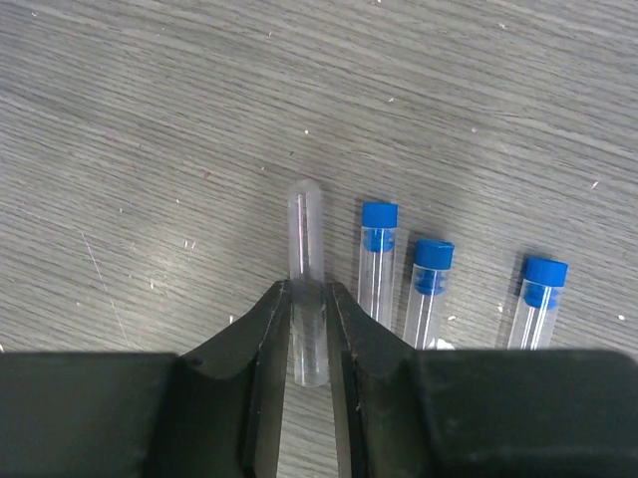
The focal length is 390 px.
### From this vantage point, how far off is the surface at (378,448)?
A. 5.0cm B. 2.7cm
A

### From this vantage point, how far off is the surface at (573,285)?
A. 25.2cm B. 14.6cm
B

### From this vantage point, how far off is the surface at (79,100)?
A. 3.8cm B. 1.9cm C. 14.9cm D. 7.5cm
C

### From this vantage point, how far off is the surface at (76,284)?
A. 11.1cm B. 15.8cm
B

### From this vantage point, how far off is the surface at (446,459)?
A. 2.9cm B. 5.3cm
A

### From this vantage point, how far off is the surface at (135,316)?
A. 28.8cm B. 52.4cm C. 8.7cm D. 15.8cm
D

